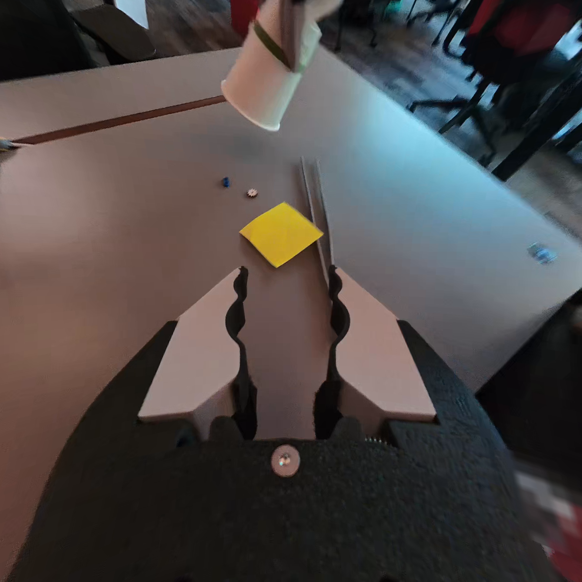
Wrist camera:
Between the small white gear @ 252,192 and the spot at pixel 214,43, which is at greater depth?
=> It would be the spot at pixel 214,43.
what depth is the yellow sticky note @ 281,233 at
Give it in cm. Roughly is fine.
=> I'd say 32 centimetres.
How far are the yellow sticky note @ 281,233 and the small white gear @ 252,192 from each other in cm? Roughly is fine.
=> Approximately 9 centimetres.
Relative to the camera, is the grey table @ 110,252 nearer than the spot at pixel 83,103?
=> Yes.
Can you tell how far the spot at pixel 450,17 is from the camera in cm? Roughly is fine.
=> Maybe 233 centimetres.
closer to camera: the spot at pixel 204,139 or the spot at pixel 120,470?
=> That's the spot at pixel 120,470.
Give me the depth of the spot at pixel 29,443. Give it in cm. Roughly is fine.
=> Looks like 20 centimetres.
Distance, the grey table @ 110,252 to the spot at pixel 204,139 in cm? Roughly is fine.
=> Estimated: 23 centimetres.
